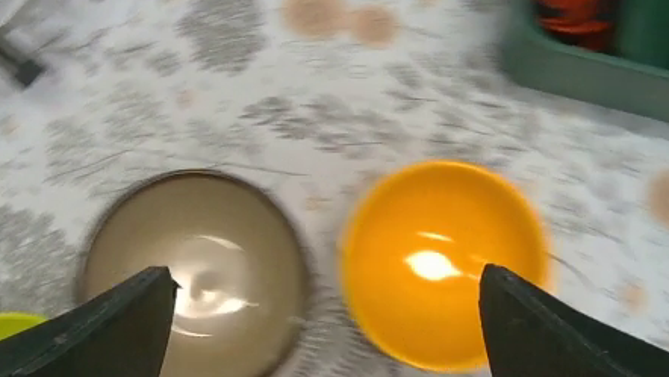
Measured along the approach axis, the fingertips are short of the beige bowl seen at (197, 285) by 0.083 m.
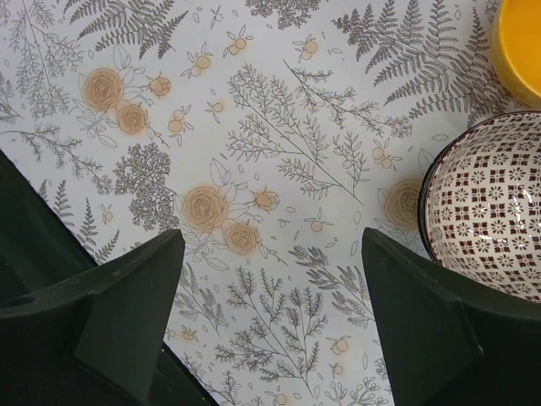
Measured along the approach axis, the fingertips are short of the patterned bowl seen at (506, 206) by 0.071 m.
